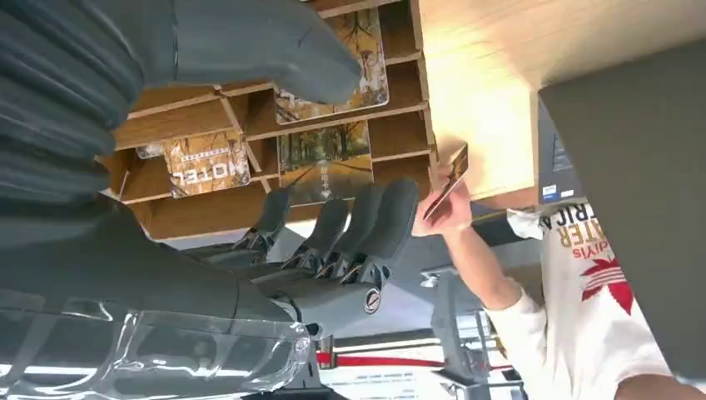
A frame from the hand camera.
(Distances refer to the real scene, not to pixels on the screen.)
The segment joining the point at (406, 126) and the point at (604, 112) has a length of 0.179 m.
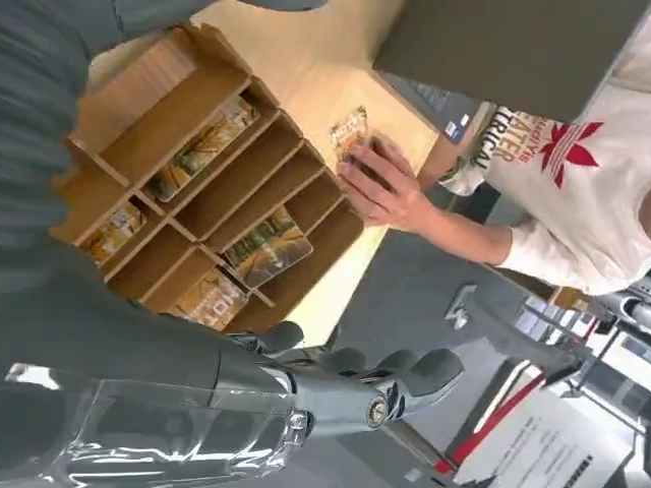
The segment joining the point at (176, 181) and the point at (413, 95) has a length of 0.340 m.
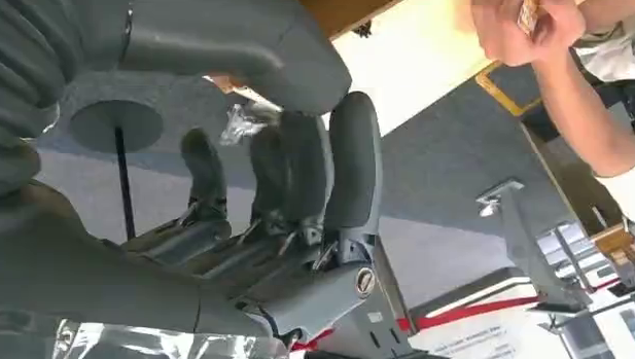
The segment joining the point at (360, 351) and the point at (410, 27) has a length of 0.952 m.
